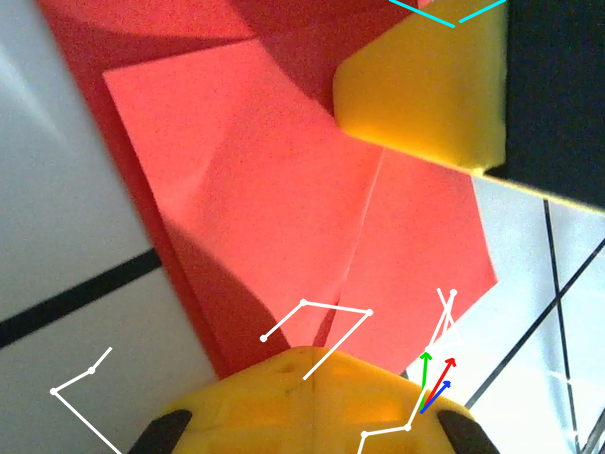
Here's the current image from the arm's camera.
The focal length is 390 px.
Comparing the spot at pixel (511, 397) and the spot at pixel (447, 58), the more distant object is the spot at pixel (511, 397).
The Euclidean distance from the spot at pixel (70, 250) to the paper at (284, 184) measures 4cm.
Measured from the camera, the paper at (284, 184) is 9cm away.
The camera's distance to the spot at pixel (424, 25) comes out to 7cm.
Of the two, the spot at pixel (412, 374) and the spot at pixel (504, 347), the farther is the spot at pixel (504, 347).
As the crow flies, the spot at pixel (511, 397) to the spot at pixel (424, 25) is 15cm.
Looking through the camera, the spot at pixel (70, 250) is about 7cm away.
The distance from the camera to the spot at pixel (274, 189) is 9cm.
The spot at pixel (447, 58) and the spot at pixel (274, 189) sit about 4cm from each other.
